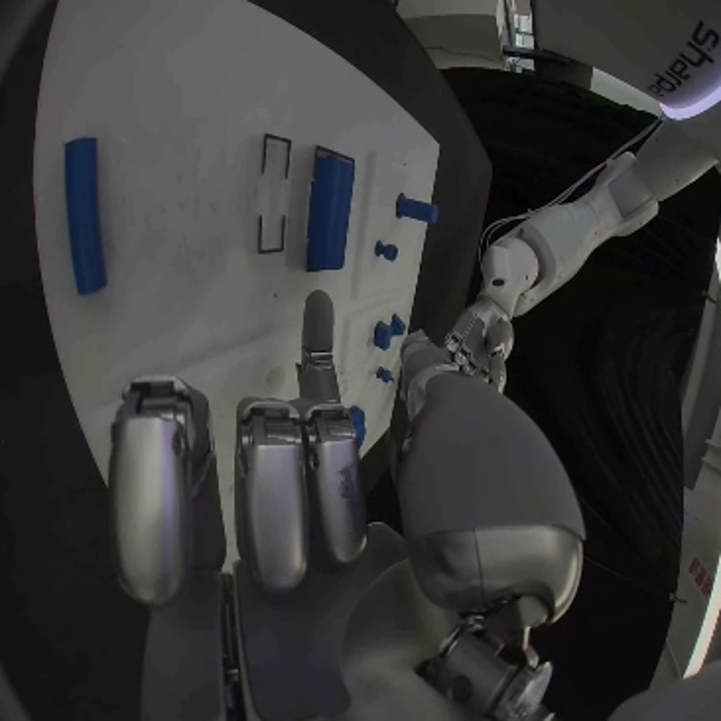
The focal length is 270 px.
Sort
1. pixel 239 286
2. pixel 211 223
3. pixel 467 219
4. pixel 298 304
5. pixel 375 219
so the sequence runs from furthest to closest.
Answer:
pixel 467 219 > pixel 375 219 > pixel 298 304 > pixel 239 286 > pixel 211 223

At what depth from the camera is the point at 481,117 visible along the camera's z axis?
1.124 m

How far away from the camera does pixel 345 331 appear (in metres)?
0.261

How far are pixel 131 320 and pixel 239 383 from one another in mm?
73

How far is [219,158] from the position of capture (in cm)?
11.4

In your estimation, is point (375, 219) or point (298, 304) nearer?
point (298, 304)

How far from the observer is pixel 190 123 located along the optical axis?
0.095 metres

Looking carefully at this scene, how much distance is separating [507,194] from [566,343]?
0.720m

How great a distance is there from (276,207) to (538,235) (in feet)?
1.378

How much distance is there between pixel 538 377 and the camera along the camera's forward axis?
837mm

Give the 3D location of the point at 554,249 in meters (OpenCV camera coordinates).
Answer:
(0.318, -0.151, 0.355)

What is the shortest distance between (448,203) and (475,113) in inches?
48.96

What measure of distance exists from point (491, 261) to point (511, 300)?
0.060 m

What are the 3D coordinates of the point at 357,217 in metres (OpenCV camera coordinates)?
(-0.003, -0.101, 0.223)

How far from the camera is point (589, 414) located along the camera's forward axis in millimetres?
748

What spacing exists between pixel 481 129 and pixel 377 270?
4.635ft

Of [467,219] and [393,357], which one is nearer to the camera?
[393,357]

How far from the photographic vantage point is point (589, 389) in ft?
2.497

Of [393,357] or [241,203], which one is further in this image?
[393,357]

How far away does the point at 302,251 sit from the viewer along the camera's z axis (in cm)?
18.4

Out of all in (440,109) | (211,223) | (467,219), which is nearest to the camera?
(211,223)

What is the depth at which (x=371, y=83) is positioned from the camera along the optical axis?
7.11 inches

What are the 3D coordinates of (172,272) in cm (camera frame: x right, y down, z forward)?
(-9.7, -3.7, 11.5)
